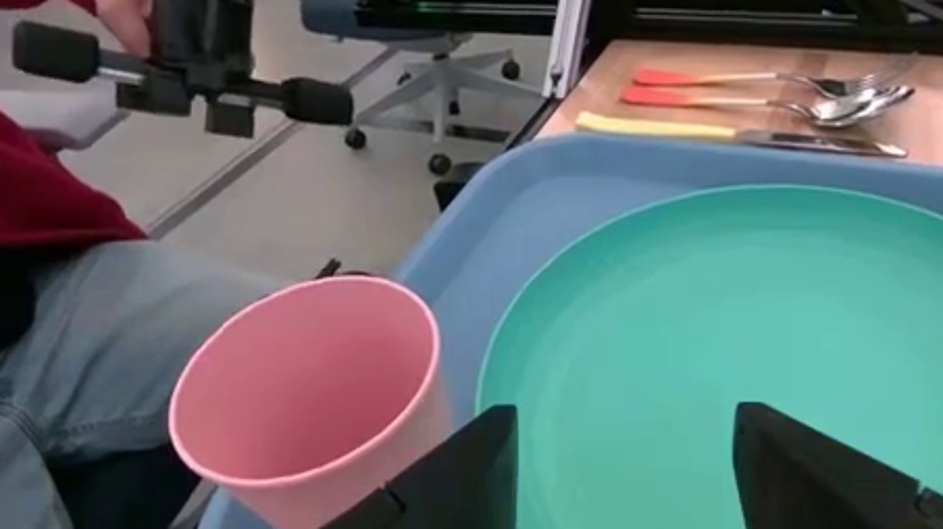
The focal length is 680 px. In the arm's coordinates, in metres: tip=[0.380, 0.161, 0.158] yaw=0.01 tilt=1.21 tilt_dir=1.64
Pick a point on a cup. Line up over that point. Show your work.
Cup: pixel (307, 415)
Spot straight below the gripper: below the image
Gap right in the image ≈ -0.120 m
Gap up in the image ≈ 0.092 m
Image right, in the arm's axes = (cos(yaw), sin(yaw)) = (cos(0.01), sin(0.01)) = (1.000, 0.010)
Image up, in the arm's axes = (-sin(yaw), cos(yaw)) = (-0.010, 1.000)
Move = gap right × image right + gap up × image up = -0.120 × (1.000, 0.010) + 0.092 × (-0.010, 1.000) = (-0.121, 0.091) m
Target = tip + move = (0.380, 0.161) + (-0.121, 0.091) = (0.259, 0.252) m
Distance to move = √((-0.121)² + 0.091²) = 0.151 m
Lined up before moving (within 0.02 m)? 0.151 ≥ 0.02, so no
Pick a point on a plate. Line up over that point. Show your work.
Plate: pixel (829, 353)
Spot straight below the gripper: below the image
Gap right in the image ≈ 0.090 m
Gap up in the image ≈ 0.149 m
Image right, in the arm's axes = (cos(yaw), sin(yaw)) = (cos(0.01), sin(0.01)) = (1.000, 0.010)
Image up, in the arm's axes = (-sin(yaw), cos(yaw)) = (-0.010, 1.000)
Move = gap right × image right + gap up × image up = 0.090 × (1.000, 0.010) + 0.149 × (-0.010, 1.000) = (0.089, 0.150) m
Target = tip + move = (0.380, 0.161) + (0.089, 0.150) = (0.469, 0.311) m
Distance to move = √(0.089² + 0.150²) = 0.174 m
Lined up before moving (within 0.02 m)? 0.174 ≥ 0.02, so no
